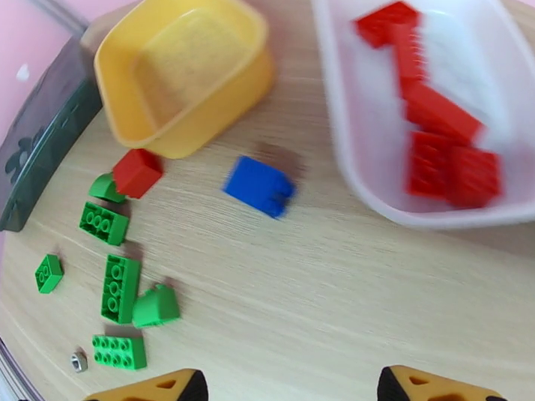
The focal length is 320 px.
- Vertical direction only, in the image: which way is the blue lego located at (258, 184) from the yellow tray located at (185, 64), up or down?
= down
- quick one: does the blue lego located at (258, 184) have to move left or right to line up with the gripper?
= right
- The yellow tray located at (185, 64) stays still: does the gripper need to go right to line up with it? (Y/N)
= N.
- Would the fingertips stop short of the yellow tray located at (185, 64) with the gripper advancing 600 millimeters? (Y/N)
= N.
